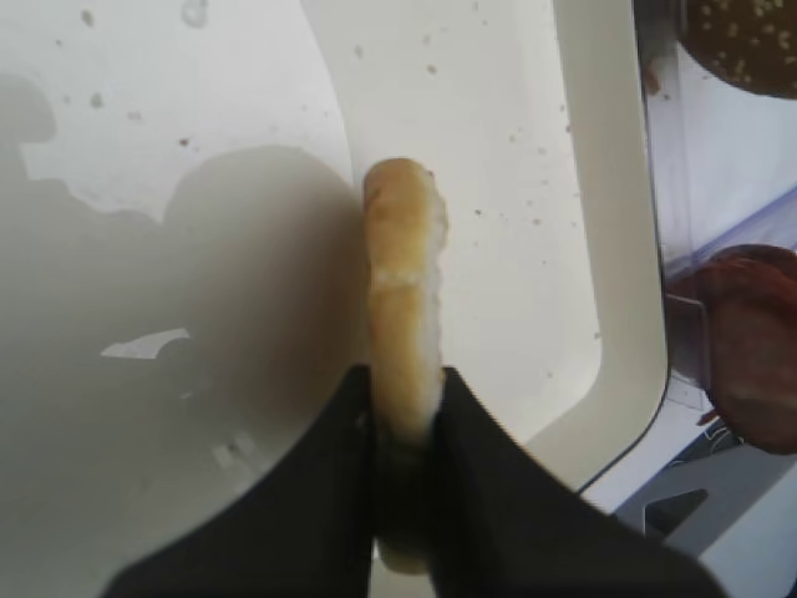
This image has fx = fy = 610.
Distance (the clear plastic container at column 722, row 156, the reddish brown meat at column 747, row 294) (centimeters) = 7.8
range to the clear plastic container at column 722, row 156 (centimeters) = 27.1
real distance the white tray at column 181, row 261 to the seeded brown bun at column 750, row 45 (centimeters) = 17.2
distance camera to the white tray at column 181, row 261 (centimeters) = 14.9
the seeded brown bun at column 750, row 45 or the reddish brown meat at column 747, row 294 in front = seeded brown bun
